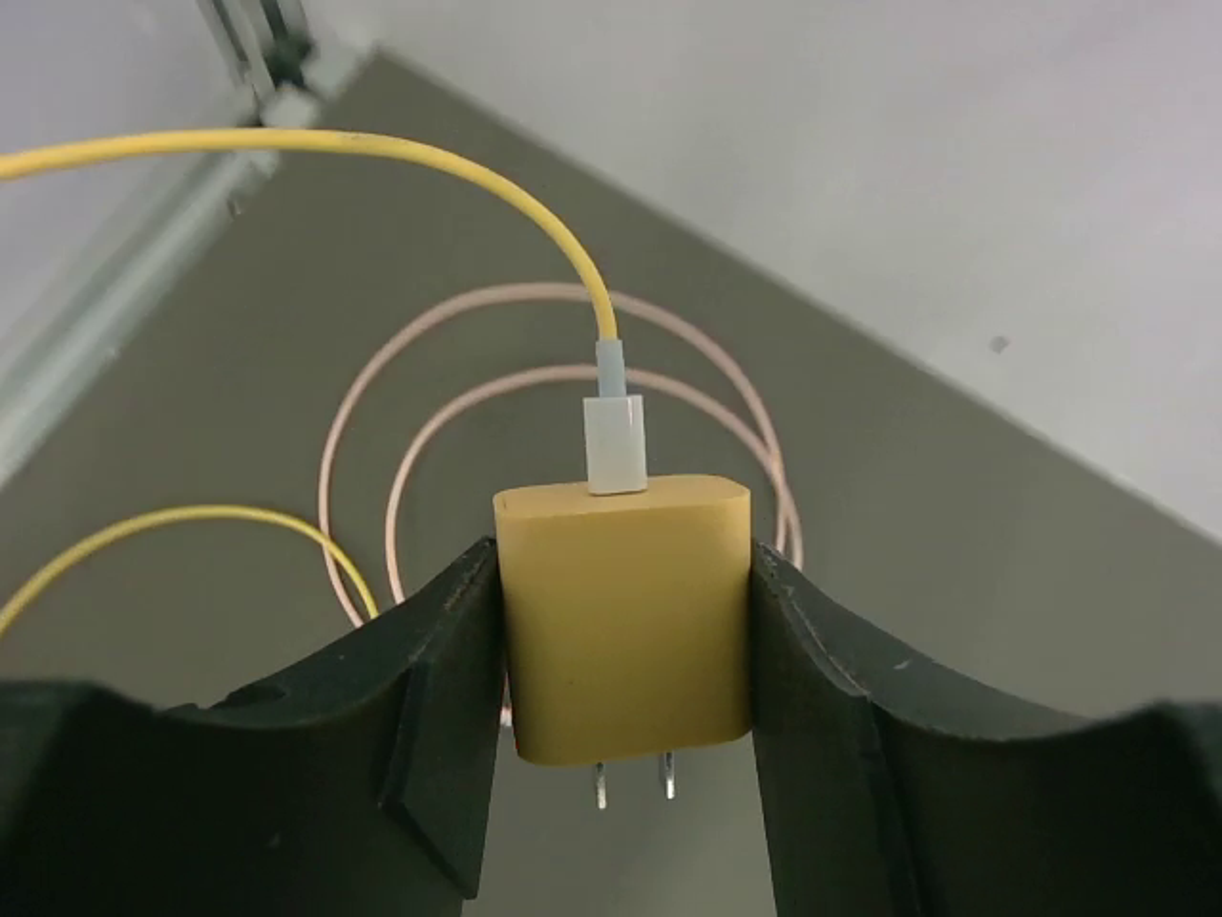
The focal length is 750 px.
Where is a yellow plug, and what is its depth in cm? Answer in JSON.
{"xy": [625, 583], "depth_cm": 11.6}
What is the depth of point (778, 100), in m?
0.25
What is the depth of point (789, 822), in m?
0.10
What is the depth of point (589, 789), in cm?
26.4
